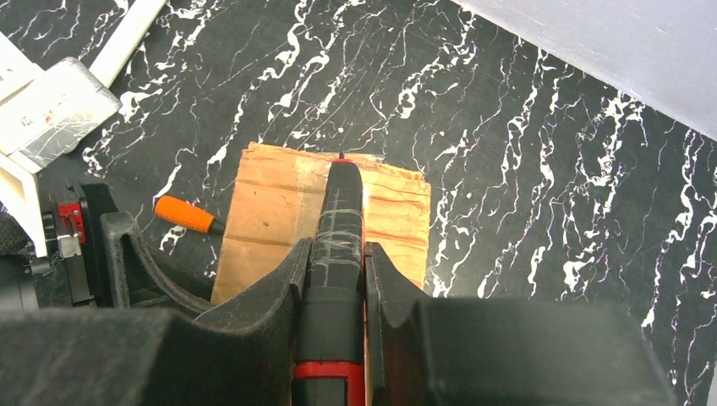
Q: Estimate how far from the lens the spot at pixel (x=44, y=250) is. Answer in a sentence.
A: In this image, the depth of the spot at pixel (x=44, y=250) is roughly 14 centimetres.
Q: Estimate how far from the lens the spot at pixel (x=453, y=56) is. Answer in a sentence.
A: In this image, the depth of the spot at pixel (x=453, y=56) is roughly 52 centimetres.
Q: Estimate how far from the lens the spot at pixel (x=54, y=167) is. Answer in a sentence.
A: In this image, the depth of the spot at pixel (x=54, y=167) is roughly 42 centimetres.
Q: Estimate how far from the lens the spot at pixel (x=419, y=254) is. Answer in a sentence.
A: In this image, the depth of the spot at pixel (x=419, y=254) is roughly 24 centimetres.
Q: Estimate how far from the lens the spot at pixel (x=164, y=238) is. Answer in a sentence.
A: In this image, the depth of the spot at pixel (x=164, y=238) is roughly 42 centimetres.
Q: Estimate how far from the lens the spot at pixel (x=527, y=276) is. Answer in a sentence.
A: In this image, the depth of the spot at pixel (x=527, y=276) is roughly 48 centimetres.
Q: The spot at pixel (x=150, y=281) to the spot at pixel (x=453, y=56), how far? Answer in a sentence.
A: The segment joining the spot at pixel (x=150, y=281) and the spot at pixel (x=453, y=56) has a length of 49 centimetres.
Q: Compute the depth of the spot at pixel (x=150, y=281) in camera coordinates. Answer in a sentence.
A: The camera is separated from the spot at pixel (x=150, y=281) by 16 centimetres.
